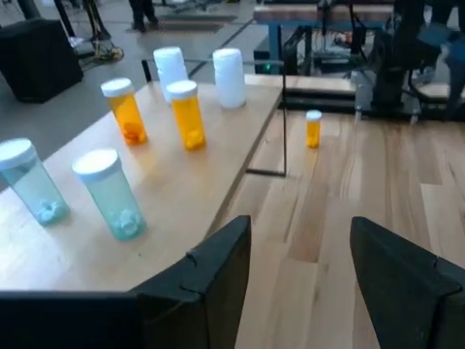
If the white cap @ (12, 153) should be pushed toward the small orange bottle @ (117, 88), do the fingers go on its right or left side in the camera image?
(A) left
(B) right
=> A
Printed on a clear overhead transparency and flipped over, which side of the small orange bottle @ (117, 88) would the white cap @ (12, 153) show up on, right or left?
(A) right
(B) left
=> A
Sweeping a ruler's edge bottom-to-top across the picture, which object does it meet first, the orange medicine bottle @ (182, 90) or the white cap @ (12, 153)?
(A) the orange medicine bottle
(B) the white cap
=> B
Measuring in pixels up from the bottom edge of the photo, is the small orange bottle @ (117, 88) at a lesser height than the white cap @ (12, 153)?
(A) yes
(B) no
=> B
